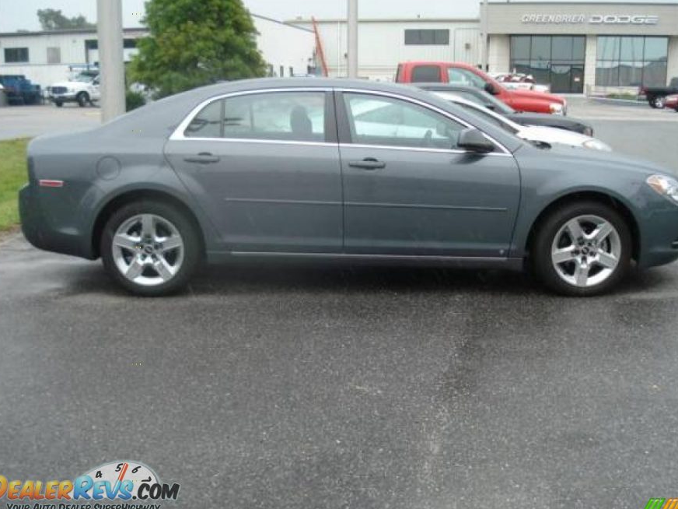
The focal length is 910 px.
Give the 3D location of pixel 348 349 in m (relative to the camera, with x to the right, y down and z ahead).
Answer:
(0.06, 0.56, 5.41)

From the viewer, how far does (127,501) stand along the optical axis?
354 cm

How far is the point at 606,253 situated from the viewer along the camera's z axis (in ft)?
21.6

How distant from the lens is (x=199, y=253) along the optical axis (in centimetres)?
670

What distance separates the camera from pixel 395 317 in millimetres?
6129

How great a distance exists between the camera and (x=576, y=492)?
11.6 ft

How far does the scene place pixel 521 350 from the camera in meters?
5.37

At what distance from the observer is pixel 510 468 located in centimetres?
377

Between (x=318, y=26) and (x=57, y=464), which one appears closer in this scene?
(x=57, y=464)

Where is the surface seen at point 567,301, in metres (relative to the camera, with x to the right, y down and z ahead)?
(1.65, 0.34, 6.52)

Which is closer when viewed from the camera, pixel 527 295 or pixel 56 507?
pixel 56 507

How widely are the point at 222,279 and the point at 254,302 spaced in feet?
2.81

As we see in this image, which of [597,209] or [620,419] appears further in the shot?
[597,209]

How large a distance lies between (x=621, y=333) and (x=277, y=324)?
2.19 meters

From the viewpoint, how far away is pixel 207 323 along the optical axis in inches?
237

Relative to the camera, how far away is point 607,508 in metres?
3.43

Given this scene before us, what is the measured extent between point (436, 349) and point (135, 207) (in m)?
2.54

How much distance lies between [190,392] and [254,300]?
200 centimetres

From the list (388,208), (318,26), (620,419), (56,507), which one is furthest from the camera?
(318,26)

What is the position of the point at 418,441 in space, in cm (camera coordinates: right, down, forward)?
(35, 83, 404)

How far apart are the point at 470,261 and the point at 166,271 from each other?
7.26 feet

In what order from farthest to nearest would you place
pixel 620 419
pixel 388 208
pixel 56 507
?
pixel 388 208 → pixel 620 419 → pixel 56 507

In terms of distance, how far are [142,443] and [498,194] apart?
3401 millimetres
